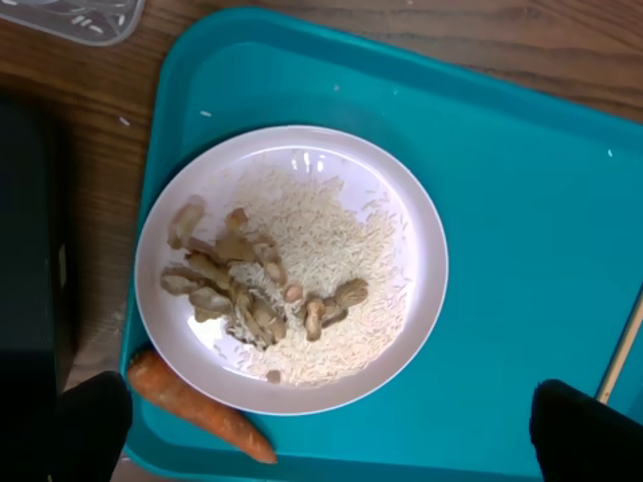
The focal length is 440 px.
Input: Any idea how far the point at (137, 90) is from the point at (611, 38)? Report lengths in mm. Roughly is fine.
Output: 282
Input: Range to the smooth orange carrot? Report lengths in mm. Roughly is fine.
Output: 274
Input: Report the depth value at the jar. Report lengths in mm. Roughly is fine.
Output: not visible
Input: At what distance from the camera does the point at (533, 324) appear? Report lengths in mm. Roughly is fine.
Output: 316
